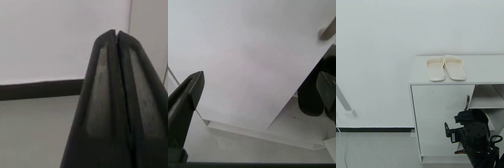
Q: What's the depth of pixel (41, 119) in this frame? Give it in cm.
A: about 89.1 cm
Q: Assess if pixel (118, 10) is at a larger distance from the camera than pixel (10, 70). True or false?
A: false
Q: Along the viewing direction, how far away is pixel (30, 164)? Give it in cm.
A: about 82.3 cm
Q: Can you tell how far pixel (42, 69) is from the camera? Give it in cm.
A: about 85.7 cm
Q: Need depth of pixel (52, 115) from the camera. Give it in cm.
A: about 89.6 cm
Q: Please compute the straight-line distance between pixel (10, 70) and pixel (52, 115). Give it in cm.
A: about 17.2 cm
